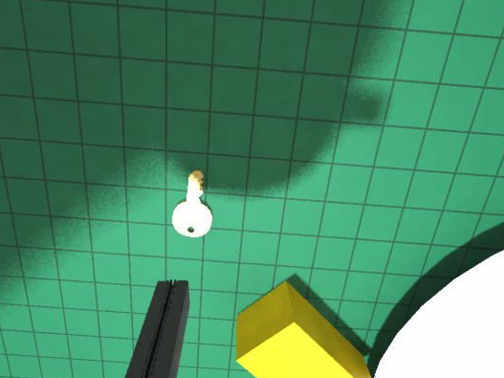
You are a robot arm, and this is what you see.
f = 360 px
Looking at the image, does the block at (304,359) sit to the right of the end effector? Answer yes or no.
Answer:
Yes.
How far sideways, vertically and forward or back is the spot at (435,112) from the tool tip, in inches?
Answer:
Right: 4.8in, up: 2.1in, forward: 2.8in.
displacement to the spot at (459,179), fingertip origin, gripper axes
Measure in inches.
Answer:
Right: 5.6in, up: 0.7in, forward: 2.9in.
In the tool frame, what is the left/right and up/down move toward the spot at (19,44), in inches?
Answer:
Left: 3.1in, up: 3.4in.
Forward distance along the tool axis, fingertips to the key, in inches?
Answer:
About 2.8in.
